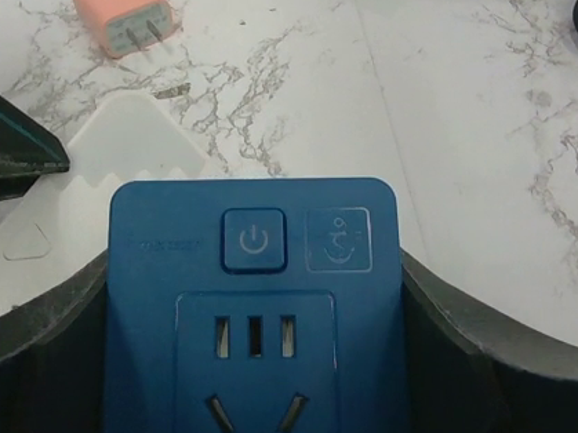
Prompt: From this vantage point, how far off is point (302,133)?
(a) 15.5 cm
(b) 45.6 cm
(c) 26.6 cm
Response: (c) 26.6 cm

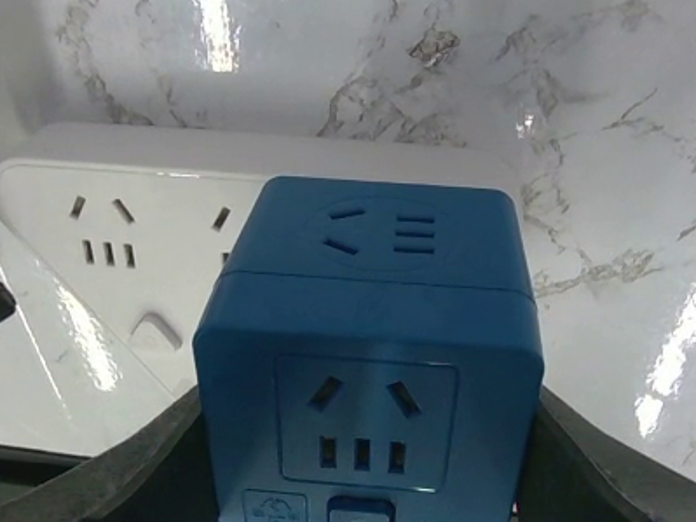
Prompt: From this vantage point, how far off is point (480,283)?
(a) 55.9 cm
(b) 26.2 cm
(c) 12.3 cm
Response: (c) 12.3 cm

